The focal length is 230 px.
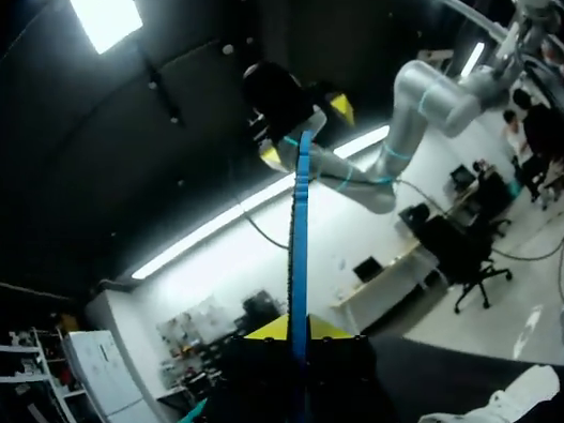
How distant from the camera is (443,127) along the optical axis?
0.358m

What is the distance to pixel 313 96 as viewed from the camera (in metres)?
0.294

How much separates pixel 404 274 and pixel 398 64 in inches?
136.79

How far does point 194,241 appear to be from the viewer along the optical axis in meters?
3.066

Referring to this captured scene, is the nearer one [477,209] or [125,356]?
[125,356]

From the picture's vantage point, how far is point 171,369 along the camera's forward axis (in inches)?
99.14

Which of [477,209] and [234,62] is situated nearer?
[234,62]

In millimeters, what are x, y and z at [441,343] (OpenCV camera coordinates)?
(1313, 1077, 1290)

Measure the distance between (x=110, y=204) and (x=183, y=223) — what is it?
120.1cm

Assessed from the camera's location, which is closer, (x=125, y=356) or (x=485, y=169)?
(x=125, y=356)

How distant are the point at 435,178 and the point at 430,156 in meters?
0.515

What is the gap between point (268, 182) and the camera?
10.018 ft

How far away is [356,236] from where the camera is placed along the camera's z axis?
320.6 cm

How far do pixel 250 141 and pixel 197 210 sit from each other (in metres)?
1.331

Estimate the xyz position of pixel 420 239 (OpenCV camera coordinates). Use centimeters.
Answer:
(120.6, 22.7, 170.7)

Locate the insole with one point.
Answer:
[300, 235]

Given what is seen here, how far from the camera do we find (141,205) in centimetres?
302.4

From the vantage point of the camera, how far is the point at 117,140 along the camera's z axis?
6.285ft
